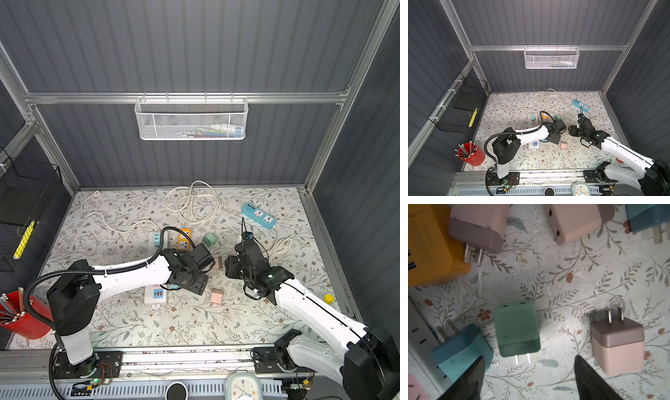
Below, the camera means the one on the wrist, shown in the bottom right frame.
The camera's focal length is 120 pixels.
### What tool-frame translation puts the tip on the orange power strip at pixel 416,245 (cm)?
Left 9.0 centimetres, then up 7.9 centimetres, then forward 3.8 centimetres.

